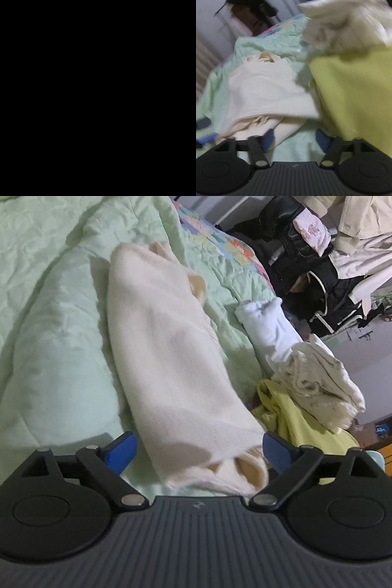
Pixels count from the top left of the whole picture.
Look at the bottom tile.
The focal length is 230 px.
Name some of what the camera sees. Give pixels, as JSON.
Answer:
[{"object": "cream sweater", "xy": [172, 365]}]

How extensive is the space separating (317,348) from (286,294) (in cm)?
111.7

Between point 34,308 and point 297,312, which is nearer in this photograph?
point 34,308

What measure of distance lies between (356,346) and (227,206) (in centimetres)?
179.3

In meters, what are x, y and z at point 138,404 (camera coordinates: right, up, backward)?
(-0.046, -0.010, -0.178)

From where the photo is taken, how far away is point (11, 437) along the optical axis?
0.119 metres

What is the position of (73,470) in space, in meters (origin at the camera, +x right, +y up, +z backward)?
(-0.053, -0.034, -0.082)

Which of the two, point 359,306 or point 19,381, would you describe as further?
point 359,306

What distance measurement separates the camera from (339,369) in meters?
0.312

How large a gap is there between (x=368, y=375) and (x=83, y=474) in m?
2.679

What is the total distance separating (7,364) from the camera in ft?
0.588

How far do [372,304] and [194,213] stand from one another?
4.212 feet

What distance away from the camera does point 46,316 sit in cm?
17.7

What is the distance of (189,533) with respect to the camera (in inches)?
1.98

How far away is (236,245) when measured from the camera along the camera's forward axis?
90.0cm

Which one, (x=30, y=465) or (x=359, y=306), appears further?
(x=359, y=306)

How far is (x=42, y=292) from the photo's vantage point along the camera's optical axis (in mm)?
198

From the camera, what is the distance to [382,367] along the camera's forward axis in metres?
1.795
